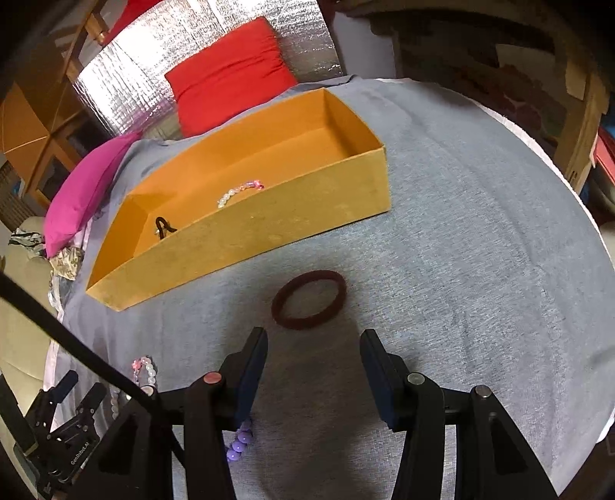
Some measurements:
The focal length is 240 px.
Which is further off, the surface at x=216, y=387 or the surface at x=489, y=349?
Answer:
The surface at x=489, y=349
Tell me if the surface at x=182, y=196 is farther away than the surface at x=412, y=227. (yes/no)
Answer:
Yes
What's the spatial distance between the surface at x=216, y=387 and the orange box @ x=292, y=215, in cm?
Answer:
Around 13.2cm
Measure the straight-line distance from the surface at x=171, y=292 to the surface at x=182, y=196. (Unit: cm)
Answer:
Around 18.7cm
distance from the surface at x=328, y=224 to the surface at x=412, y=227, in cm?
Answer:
Around 6.9cm
